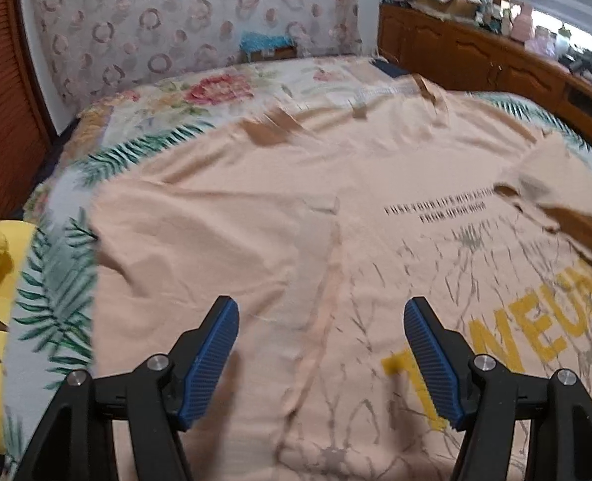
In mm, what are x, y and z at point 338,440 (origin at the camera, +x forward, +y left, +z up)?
(110, -16, -86)

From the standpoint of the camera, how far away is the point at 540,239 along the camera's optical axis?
0.173 m

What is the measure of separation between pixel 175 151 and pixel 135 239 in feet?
0.313

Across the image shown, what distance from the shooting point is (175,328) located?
14.6 cm

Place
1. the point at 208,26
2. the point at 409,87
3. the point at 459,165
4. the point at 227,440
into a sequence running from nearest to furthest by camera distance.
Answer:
the point at 227,440, the point at 459,165, the point at 409,87, the point at 208,26

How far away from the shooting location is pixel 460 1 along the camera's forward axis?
111.3 cm

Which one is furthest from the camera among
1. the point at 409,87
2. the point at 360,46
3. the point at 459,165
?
the point at 360,46

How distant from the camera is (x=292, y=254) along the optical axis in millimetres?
177

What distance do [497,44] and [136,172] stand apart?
1.575 metres

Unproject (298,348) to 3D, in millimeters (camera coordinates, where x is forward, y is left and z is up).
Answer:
(141, 0, -52)

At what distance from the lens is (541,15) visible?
0.889 metres

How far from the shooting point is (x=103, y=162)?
0.854 ft

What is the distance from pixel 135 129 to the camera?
85.4cm

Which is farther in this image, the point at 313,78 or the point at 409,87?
the point at 313,78

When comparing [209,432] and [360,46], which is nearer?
[209,432]

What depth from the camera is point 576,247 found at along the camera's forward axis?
163 mm

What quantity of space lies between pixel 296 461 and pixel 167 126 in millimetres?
963

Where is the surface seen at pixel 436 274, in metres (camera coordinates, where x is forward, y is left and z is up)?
(0.162, -0.081, -0.021)

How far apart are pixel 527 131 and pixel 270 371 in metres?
0.360

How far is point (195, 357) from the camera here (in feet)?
0.263

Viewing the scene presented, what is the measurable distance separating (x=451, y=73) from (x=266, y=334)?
177.2 cm

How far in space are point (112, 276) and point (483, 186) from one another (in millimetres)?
279

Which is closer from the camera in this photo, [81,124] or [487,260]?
[487,260]
